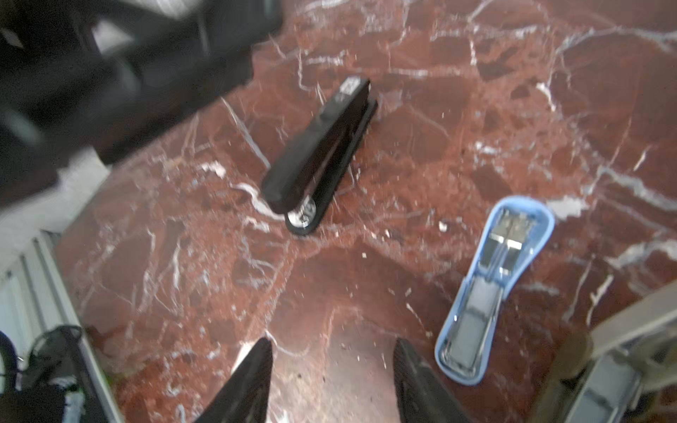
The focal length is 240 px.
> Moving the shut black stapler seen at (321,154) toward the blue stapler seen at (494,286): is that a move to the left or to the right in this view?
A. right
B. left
A.
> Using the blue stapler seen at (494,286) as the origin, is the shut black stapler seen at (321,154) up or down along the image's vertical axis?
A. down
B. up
B.
